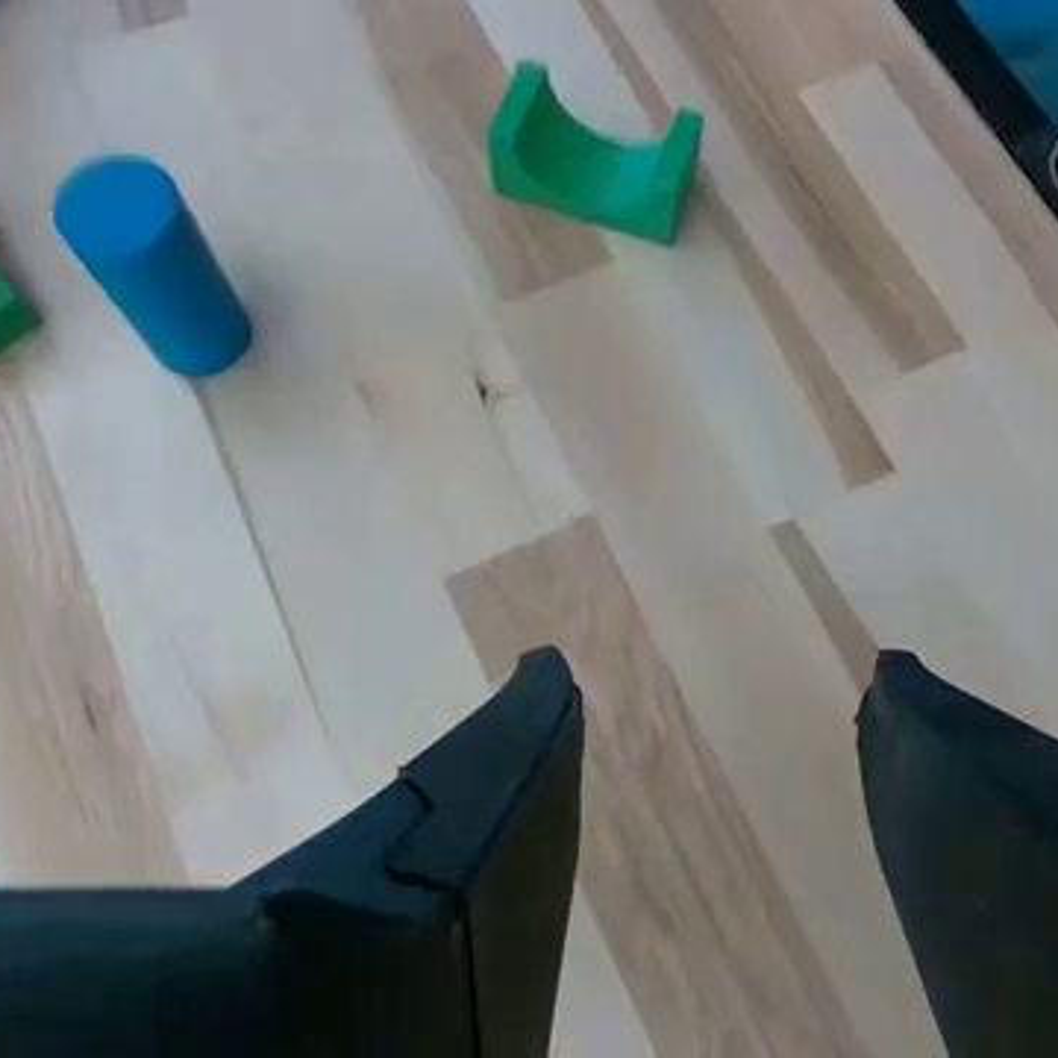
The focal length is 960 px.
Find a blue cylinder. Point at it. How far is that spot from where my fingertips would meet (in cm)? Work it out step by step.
Where the fingertips would meet: pixel (717, 704), depth: about 11.0 cm
Blue cylinder: pixel (121, 216), depth: about 22.7 cm
Ahead = object depth - fingertip depth = 22.7 - 11.0 = 11.7 cm
Right of the fingertips: about -13.2 cm
Down from the fingertips: about -9.7 cm
Distance = sqrt(ahead^2 + right^2 + down^2) = sqrt(11.7^2 + (-13.2)^2 + (-9.7)^2) = 20.1 cm
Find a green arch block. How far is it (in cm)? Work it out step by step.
Position in the image: (609, 180)
Edges: (495, 122), (692, 183)
Size in the image = sqrt((692 - 495)^2 + (183 - 122)^2) = 206 px
Actual size: about 6.1 cm
Depth = focal length * actual size / size in the image = 960 * 6.1 / 206 = 28.4 cm
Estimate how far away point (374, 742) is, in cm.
24.8
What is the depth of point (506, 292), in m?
0.294
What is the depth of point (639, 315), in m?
0.294
